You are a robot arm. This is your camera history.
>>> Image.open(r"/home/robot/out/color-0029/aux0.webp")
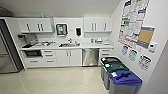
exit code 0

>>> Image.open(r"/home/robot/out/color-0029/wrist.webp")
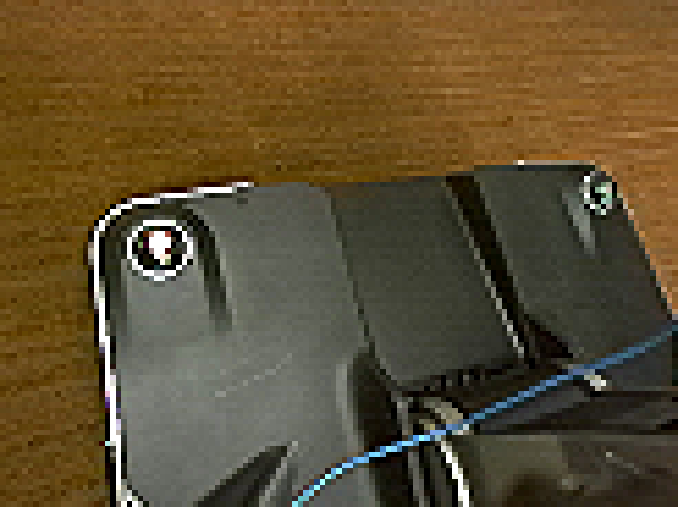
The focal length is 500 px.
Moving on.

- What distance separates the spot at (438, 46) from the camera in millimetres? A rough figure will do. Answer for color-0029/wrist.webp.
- approx. 882 millimetres
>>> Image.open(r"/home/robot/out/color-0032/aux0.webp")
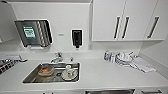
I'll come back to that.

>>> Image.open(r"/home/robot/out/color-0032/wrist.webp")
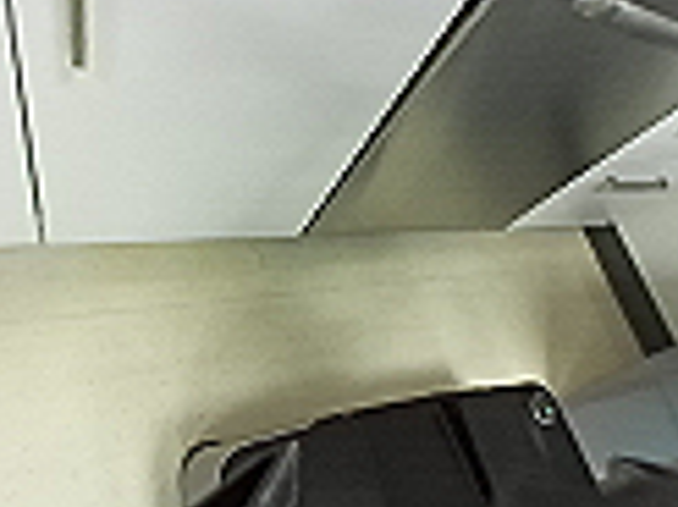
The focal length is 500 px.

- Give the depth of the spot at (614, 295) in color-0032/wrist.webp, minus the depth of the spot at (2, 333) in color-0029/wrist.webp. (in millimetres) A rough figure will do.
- 977 millimetres
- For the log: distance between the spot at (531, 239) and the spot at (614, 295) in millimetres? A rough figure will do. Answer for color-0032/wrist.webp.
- approx. 340 millimetres
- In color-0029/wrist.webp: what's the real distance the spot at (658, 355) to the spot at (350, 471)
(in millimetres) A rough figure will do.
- approx. 412 millimetres
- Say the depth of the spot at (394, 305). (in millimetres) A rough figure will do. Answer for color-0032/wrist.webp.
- approx. 1234 millimetres
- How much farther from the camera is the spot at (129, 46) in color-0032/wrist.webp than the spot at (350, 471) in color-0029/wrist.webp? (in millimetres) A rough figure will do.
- 137 millimetres
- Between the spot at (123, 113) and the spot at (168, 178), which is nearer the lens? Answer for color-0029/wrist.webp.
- the spot at (168, 178)
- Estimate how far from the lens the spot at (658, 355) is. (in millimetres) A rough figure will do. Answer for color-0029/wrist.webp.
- approx. 582 millimetres
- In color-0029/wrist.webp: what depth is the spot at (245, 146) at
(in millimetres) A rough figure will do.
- approx. 681 millimetres
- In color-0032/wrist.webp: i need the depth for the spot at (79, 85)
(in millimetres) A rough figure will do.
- approx. 598 millimetres
